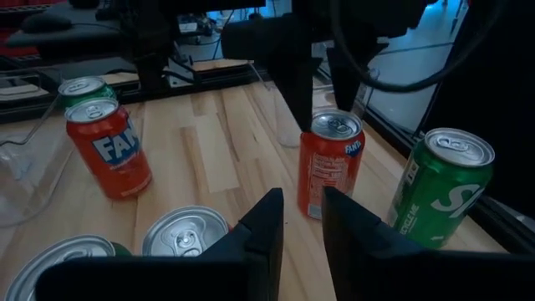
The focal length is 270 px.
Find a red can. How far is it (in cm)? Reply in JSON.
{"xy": [101, 132], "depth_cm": 29.0}
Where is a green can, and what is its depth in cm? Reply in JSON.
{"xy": [446, 176], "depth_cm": 22.5}
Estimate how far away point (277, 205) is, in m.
0.09
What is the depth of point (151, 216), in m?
0.33
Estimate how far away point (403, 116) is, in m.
2.02
